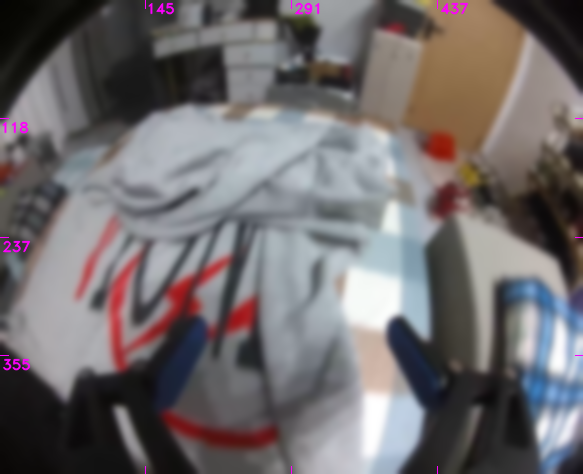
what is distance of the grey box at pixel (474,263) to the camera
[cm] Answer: The grey box at pixel (474,263) sits about 21 cm away.
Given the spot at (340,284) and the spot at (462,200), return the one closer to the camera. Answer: Closer: the spot at (340,284)
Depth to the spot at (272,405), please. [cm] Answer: Approximately 16 cm.
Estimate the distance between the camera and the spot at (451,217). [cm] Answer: 26 cm from the camera.
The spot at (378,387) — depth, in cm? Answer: 18 cm or so.
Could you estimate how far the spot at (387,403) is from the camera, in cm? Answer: 17 cm, roughly.
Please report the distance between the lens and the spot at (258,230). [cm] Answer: Depth: 26 cm.
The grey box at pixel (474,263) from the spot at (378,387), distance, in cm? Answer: They're about 19 cm apart.
